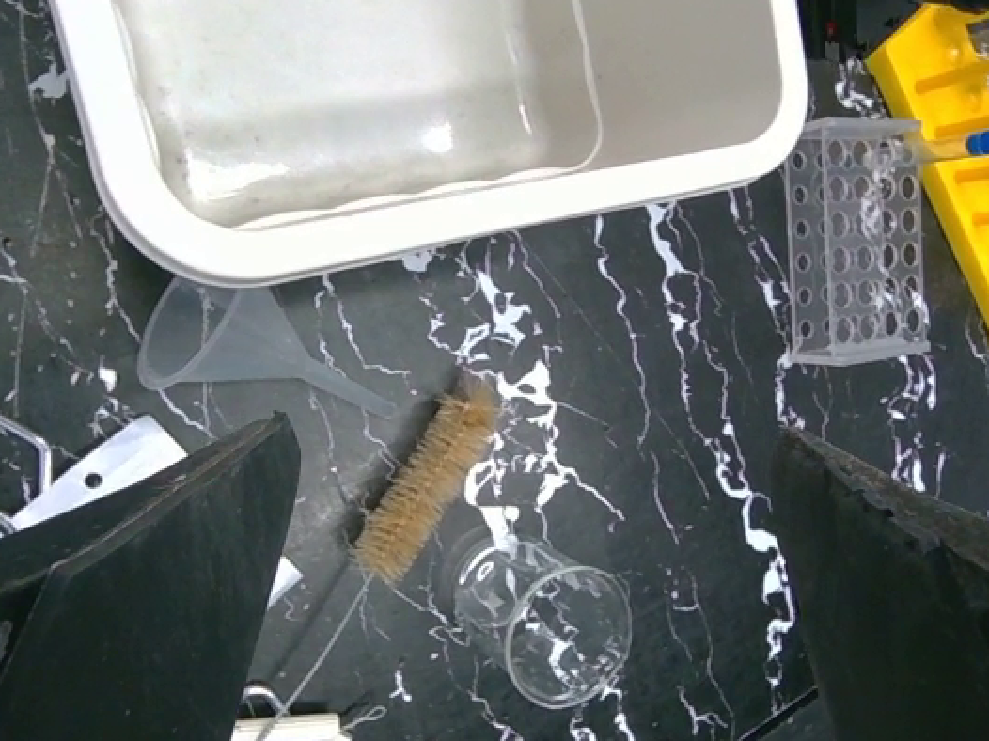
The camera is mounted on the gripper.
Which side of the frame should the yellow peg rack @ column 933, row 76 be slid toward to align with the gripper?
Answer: Left.
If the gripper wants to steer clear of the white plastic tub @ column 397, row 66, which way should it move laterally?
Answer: Right.
